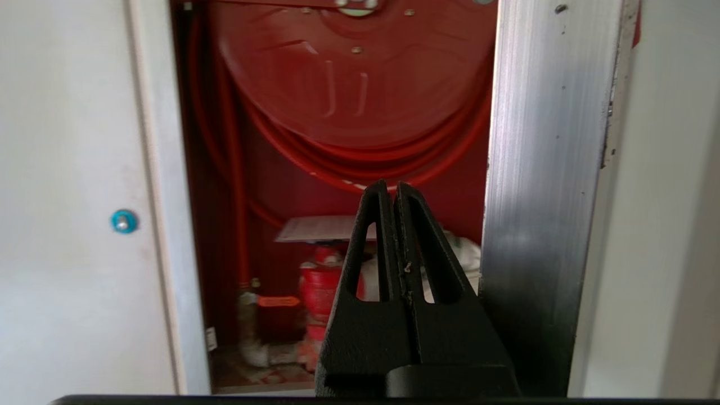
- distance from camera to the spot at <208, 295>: 65 centimeters
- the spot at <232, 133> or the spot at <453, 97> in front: the spot at <453, 97>
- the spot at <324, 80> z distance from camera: 50 centimeters
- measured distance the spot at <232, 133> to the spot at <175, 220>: 17 centimeters
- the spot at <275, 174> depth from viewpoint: 69 centimeters
